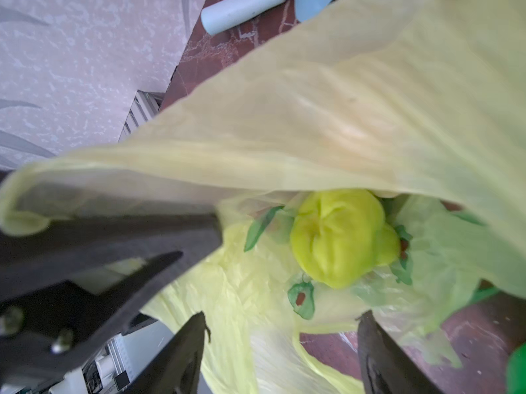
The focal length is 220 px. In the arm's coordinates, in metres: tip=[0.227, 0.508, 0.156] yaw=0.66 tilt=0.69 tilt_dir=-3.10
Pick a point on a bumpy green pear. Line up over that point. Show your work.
Bumpy green pear: at (339, 238)
Spot straight below the gripper: (326, 280)
Gap right in the image: about 0.007 m
Gap up in the image: about 0.025 m
Image right, in the arm's axes = (cos(yaw), sin(yaw)) = (cos(0.66), sin(0.66)) = (0.790, 0.613)
Image up, in the arm's axes = (-sin(yaw), cos(yaw)) = (-0.613, 0.790)
Move = gap right * image right + gap up * image up = 0.007 * (0.790, 0.613) + 0.025 * (-0.613, 0.790) = (-0.010, 0.024) m
Goal = tip + move = (0.227, 0.508) + (-0.010, 0.024) = (0.217, 0.532) m
Distance to move = sqrt((-0.010)^2 + 0.024^2) = 0.026 m
Lined up to begin with (within 0.02 m)? 0.026 >= 0.02, so no
